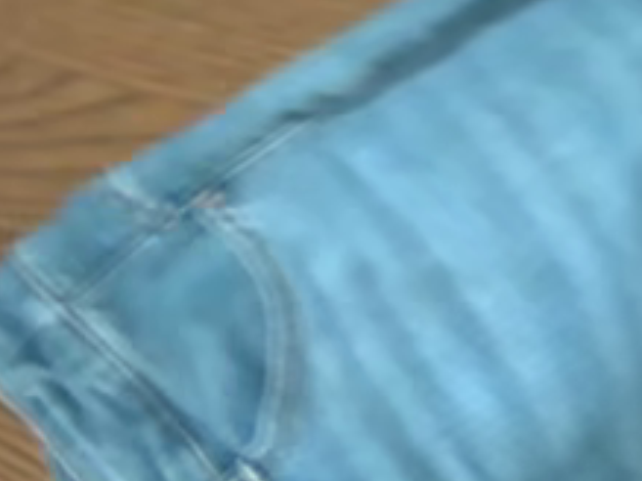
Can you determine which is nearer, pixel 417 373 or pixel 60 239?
pixel 417 373

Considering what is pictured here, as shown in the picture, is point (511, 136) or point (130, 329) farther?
point (130, 329)

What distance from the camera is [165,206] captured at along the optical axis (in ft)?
1.203

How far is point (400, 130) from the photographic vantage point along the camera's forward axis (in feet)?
1.098

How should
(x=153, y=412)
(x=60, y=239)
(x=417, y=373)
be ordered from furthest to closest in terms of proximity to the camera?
(x=60, y=239)
(x=153, y=412)
(x=417, y=373)

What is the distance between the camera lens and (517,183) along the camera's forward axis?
0.323 m

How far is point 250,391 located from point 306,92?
108 mm

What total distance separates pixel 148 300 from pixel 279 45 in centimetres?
11.0

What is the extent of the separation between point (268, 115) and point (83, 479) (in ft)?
0.492

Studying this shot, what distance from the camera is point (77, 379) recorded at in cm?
36.6

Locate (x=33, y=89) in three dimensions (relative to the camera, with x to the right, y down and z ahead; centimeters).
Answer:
(-11.9, -6.3, 41.1)

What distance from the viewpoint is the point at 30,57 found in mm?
416

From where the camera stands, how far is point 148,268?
1.191 feet

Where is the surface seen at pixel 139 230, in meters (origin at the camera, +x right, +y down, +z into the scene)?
(-0.068, -0.004, 0.369)

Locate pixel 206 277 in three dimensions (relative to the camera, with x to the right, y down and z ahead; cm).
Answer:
(-4.1, 1.3, 35.1)

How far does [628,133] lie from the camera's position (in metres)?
0.315

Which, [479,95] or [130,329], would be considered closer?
[479,95]

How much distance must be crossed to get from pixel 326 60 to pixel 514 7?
6.9cm

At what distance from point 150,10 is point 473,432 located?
217 millimetres

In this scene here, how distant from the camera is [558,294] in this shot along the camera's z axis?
0.311 m

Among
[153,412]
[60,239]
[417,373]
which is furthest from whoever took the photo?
[60,239]

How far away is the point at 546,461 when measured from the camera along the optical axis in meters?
0.301

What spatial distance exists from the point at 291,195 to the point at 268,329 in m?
0.049
